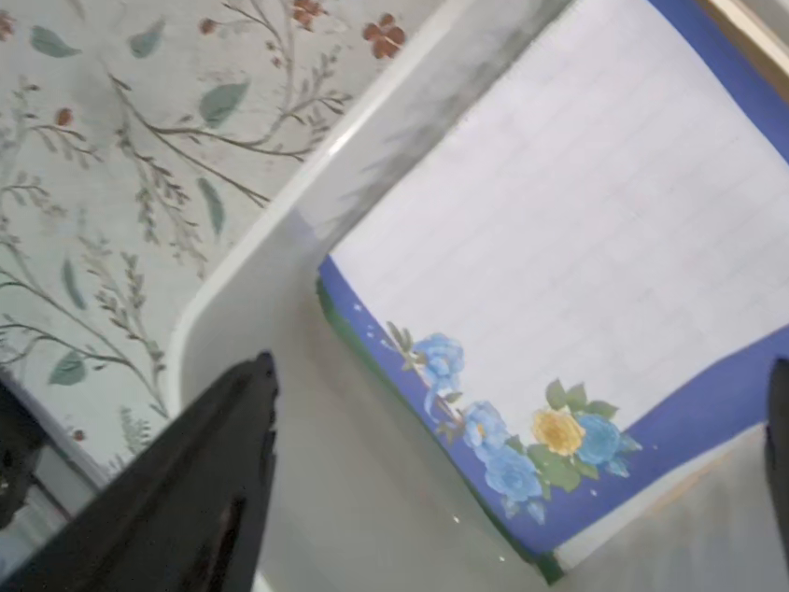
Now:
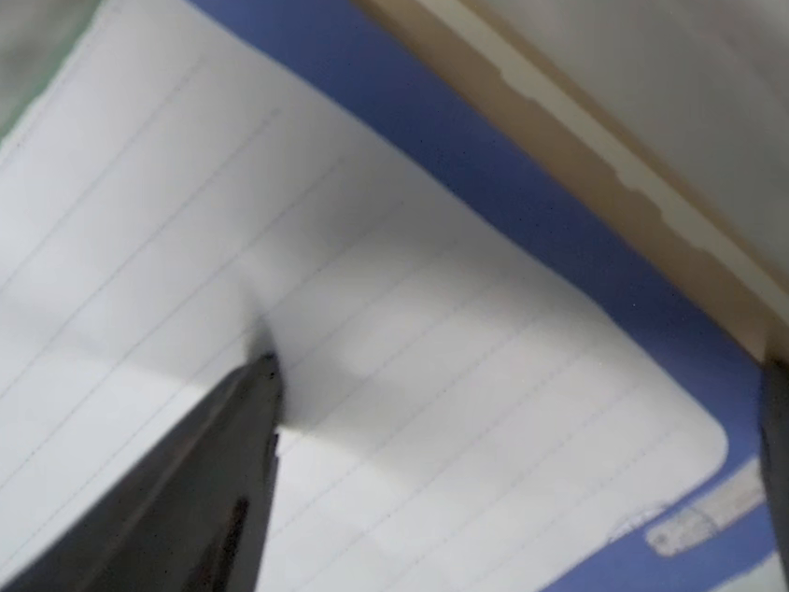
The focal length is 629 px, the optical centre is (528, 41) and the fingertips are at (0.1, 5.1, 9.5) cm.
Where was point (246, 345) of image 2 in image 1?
[613, 173]
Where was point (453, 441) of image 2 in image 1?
[712, 237]
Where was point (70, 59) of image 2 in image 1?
[567, 1]
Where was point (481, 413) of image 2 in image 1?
[729, 221]
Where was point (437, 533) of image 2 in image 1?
[691, 295]
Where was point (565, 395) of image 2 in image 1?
[771, 217]
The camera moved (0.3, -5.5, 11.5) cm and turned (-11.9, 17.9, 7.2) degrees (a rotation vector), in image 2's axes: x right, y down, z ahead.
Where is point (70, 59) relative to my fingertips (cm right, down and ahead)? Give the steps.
In image 1: (567, 1)
Lens distortion: small
With the camera's turn undone = (567, 1) rotated by (11.9, -17.9, -7.2) degrees = (350, -130)
Shift in x = 350 - 70 = 280 px
Pixels from centre = 350 - 528 = -178 px
Depth = (focal length * move right - pixels from centre * move ahead) / shift = (629 * 0.3 - (-178) * 11.5) / 280 = (188.7 - (-2047)) / 280 = 2235.7 / 280 = 8.0 cm
Right of the camera = (x - centre x) * depth / focal length = (70 - 528) * 8.0 / 629 = -5.8 cm
Down from the camera = (y - centre y) * depth / focal length = (59 - 41) * 8.0 / 629 = 0.2 cm
From the fingertips = (right, down, depth) - fingertips = (-5.8, 0.2, 8.0) - (0.1, 5.1, 9.5) = (-5.9, -4.9, -1.5) cm
Between the fingers? no
